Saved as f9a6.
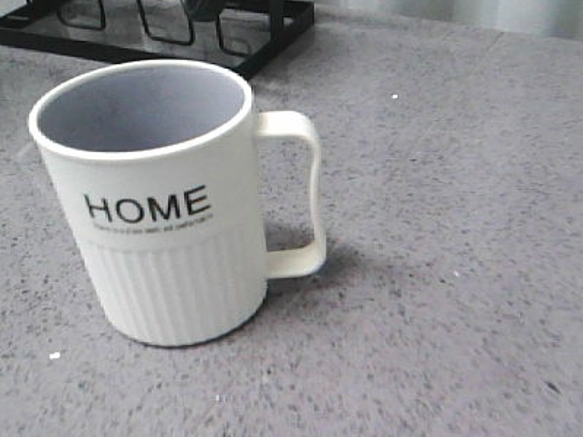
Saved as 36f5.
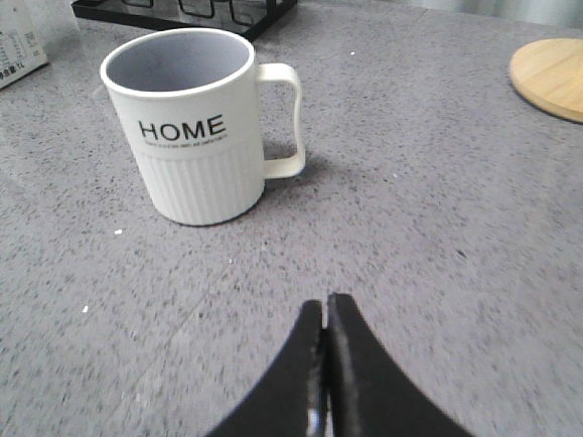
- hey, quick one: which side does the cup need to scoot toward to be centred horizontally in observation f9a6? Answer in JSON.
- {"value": "right"}
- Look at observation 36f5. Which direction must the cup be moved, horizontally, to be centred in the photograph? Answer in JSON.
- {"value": "right"}
